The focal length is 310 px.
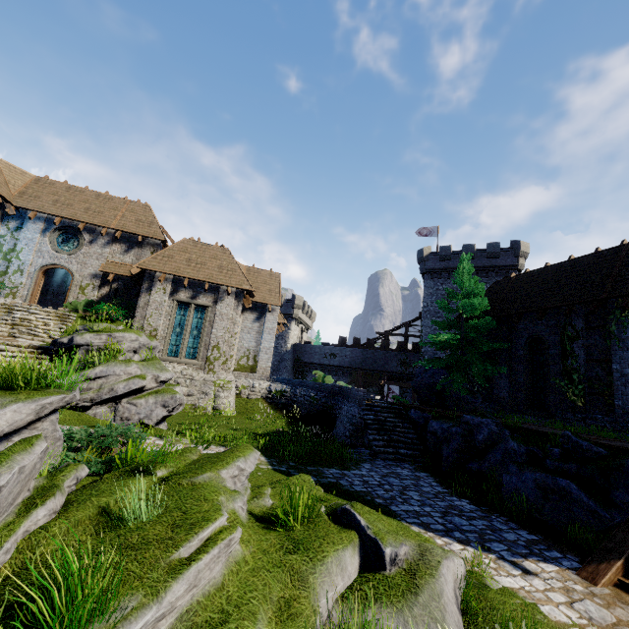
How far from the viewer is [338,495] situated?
801 centimetres

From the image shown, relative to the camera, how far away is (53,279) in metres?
24.4

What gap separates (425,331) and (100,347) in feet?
109

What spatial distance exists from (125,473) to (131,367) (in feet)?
24.2

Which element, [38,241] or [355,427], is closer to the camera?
[355,427]

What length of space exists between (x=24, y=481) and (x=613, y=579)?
9452mm

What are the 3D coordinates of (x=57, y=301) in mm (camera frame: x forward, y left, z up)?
(24312, 19868, 1026)

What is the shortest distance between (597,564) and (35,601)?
841cm

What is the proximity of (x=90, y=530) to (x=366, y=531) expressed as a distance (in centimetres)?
403

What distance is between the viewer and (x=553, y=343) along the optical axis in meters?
16.1

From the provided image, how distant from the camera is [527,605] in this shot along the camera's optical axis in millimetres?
4613

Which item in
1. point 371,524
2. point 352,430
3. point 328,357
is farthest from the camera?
point 328,357

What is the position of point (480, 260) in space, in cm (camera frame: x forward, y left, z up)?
(3656, -1925, 623)

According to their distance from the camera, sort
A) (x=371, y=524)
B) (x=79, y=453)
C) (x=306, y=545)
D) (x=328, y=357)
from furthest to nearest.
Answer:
1. (x=328, y=357)
2. (x=79, y=453)
3. (x=371, y=524)
4. (x=306, y=545)

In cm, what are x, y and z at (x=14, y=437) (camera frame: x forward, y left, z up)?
(557, 532, -218)

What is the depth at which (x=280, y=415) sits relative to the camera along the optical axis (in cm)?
1936

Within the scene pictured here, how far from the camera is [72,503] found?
467 cm

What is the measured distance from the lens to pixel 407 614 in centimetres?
399

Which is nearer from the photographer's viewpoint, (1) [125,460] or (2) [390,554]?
(2) [390,554]

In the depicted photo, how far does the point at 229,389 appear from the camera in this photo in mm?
19297

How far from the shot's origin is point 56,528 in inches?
162

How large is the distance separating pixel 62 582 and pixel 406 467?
11234 mm

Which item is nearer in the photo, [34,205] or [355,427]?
[355,427]
